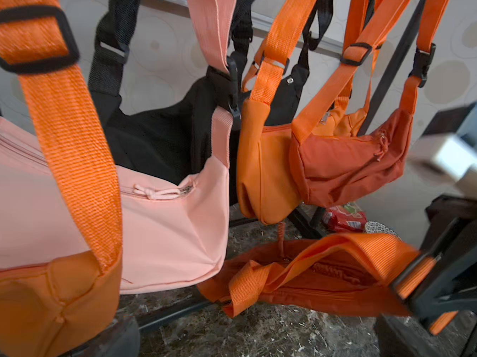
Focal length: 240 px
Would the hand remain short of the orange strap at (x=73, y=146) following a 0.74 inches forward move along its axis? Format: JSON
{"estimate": true}

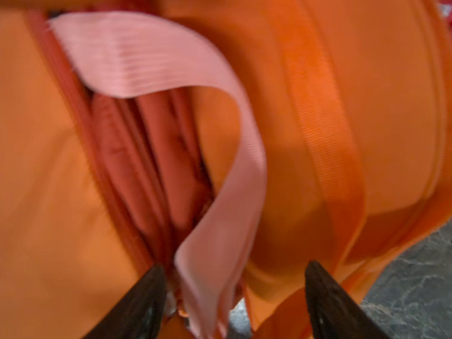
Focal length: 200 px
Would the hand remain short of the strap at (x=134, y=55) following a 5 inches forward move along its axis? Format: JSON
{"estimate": false}

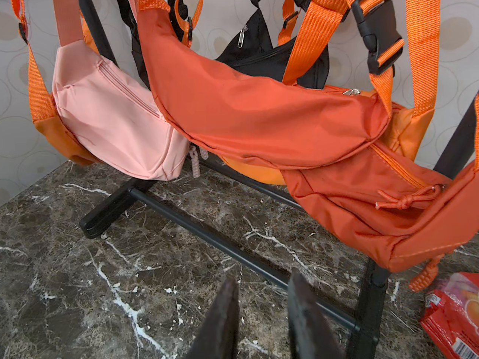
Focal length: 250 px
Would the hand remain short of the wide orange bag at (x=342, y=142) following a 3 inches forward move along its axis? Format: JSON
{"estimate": true}

